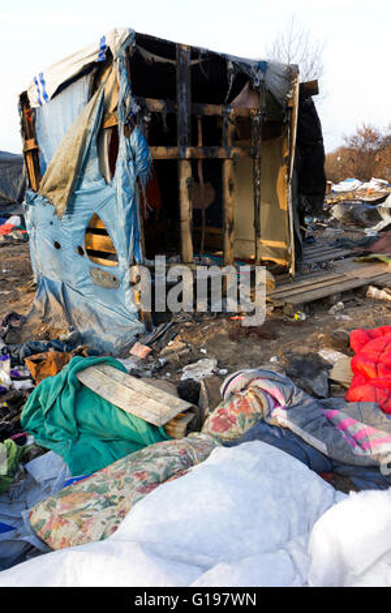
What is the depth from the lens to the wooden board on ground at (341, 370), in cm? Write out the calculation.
Opposite edges: (346, 355), (346, 388)
Actual size across the view ≈ 31.7 cm
Size in the image = 388 - 355 = 33 px
Focal length ≈ 390 px
Distance from the camera = focal length × actual size / size in the image = 390 × 31.7 / 33 = 374.6 cm
